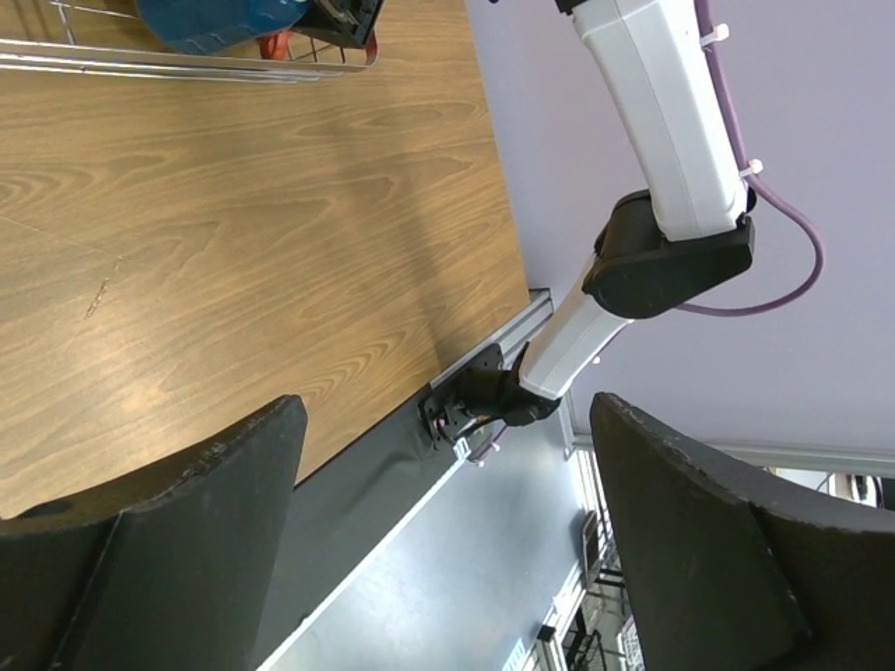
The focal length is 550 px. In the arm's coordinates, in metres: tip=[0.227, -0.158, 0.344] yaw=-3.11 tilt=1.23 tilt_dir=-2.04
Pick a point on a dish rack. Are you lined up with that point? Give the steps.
Dish rack: pixel (48, 35)
Going straight down, the gripper lands at: (30, 397)
Gap right in the image ≈ -0.003 m
Gap up in the image ≈ 0.246 m
Image right, in the arm's axes = (cos(yaw), sin(yaw)) = (cos(-3.11), sin(-3.11)) = (-1.000, -0.032)
Image up, in the arm's axes = (-sin(yaw), cos(yaw)) = (0.032, -1.000)
Move = gap right × image right + gap up × image up = -0.003 × (-1.000, -0.032) + 0.246 × (0.032, -1.000) = (0.011, -0.246) m
Target = tip + move = (0.227, -0.158) + (0.011, -0.246) = (0.238, -0.404) m
Length of the move = √(0.011² + (-0.246)²) = 0.246 m
Lined up (within 0.02 m)? 0.246 ≥ 0.02, so no
